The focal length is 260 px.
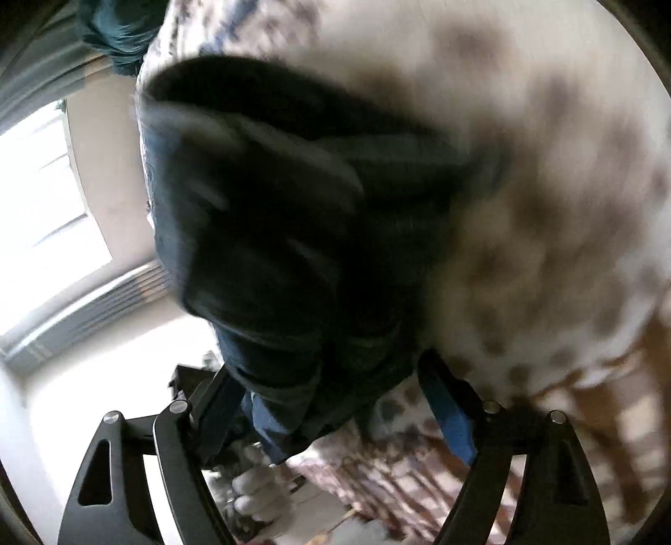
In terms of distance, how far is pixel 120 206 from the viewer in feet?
3.576

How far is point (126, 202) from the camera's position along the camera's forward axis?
3.647 ft

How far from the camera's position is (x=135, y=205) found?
3.841 ft

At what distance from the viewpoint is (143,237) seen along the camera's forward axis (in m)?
1.343

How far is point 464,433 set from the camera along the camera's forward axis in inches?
2.84

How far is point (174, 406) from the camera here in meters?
0.078

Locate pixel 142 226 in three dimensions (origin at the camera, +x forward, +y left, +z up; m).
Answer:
(1.295, 1.244, 0.398)

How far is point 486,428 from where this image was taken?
6.8 cm

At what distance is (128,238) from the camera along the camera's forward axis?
1.260 meters

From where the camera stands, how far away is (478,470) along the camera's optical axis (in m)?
0.052

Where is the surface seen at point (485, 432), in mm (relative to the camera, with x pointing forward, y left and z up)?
(66, -51, -49)
